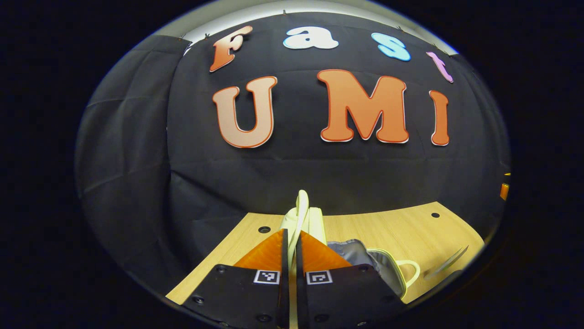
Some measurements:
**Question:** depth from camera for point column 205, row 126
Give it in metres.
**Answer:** 0.595 m

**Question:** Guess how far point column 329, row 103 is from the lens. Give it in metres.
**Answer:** 0.476 m

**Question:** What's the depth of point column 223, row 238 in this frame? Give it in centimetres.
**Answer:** 72.3 cm

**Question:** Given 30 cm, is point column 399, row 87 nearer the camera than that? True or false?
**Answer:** false

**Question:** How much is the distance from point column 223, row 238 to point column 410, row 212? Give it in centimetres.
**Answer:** 107.8 cm

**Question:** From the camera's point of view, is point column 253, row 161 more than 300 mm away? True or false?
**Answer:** true

